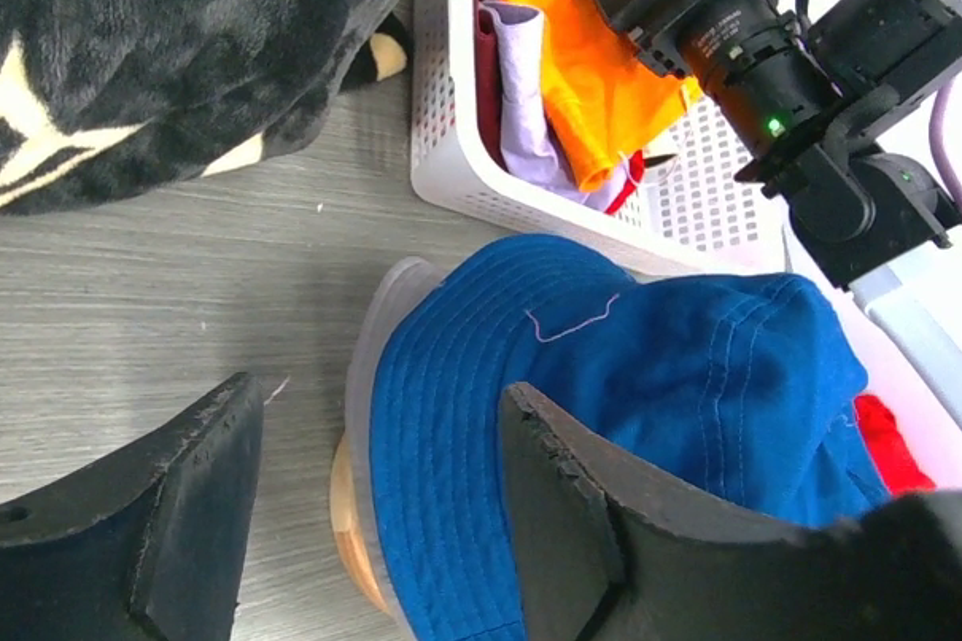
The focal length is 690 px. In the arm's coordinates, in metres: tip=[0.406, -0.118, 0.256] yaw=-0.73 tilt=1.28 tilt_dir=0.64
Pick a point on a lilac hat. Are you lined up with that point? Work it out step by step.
Lilac hat: at (517, 102)
Going straight down, the gripper lands at: (112, 484)
Offset right in the picture: about 0.183 m
Offset up in the picture: about 0.230 m
Picture right, in the arm's axes = (cos(yaw), sin(yaw)) = (cos(-0.73), sin(-0.73)) = (0.745, -0.667)
Picture up, in the arm's axes = (-sin(yaw), cos(yaw)) = (0.667, 0.745)
Move = offset right * picture right + offset up * picture up = 0.183 * (0.745, -0.667) + 0.230 * (0.667, 0.745) = (0.290, 0.049) m
Goal = tip + move = (0.406, -0.118) + (0.290, 0.049) = (0.696, -0.069) m
Length of the move = sqrt(0.290^2 + 0.049^2) = 0.294 m
Lined up (within 0.02 m)? 0.294 >= 0.02, so no
